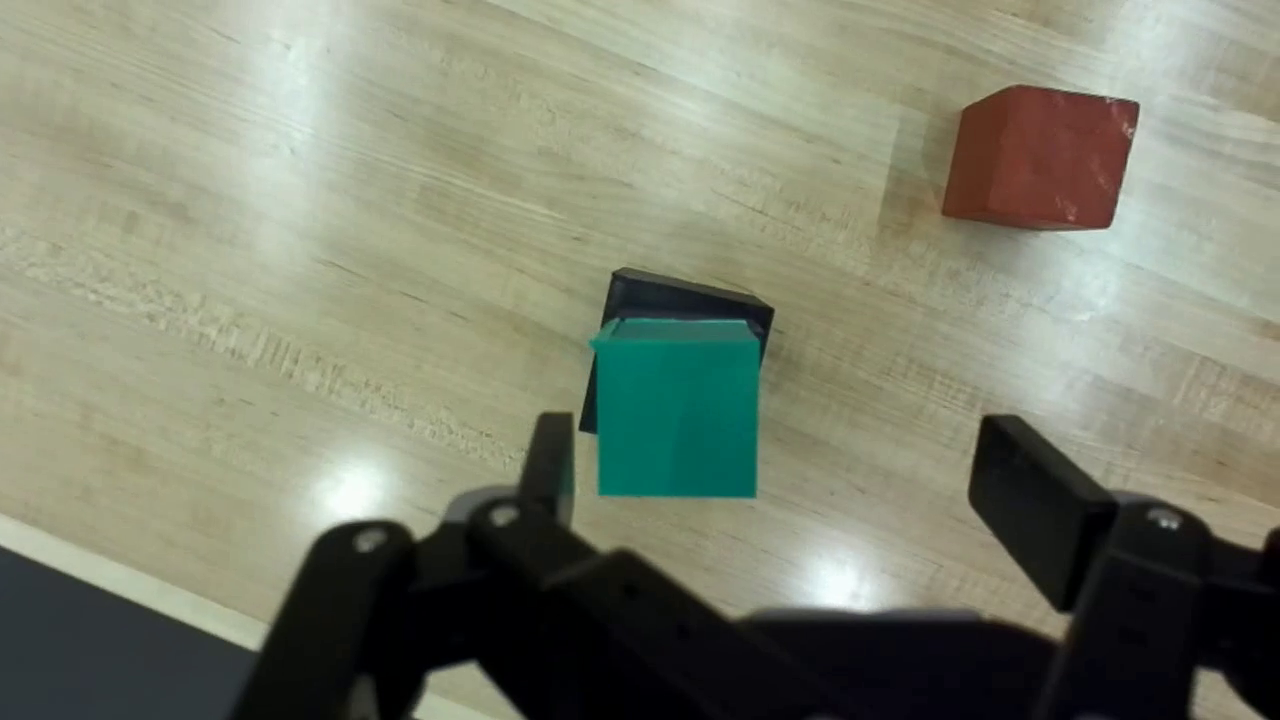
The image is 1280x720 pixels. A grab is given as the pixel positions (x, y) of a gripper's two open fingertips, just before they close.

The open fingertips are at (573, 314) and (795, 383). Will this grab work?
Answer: Yes

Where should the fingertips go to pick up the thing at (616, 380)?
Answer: [[574, 399], [786, 398]]

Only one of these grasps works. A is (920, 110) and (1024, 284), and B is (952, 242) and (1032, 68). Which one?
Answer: B

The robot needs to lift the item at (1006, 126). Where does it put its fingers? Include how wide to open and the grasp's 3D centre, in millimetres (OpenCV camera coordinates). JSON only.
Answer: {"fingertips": [[993, 63], [1096, 241]], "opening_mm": 90, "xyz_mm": [174, -90, 317]}

